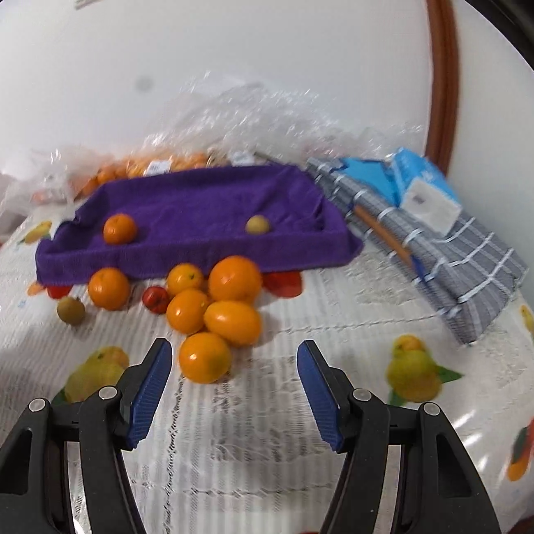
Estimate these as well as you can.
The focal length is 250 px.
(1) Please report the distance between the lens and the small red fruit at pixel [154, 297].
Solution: 204 mm.
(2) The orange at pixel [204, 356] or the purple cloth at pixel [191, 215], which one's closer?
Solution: That would be the orange.
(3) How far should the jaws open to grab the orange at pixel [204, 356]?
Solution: Around 35 mm, I'd say.
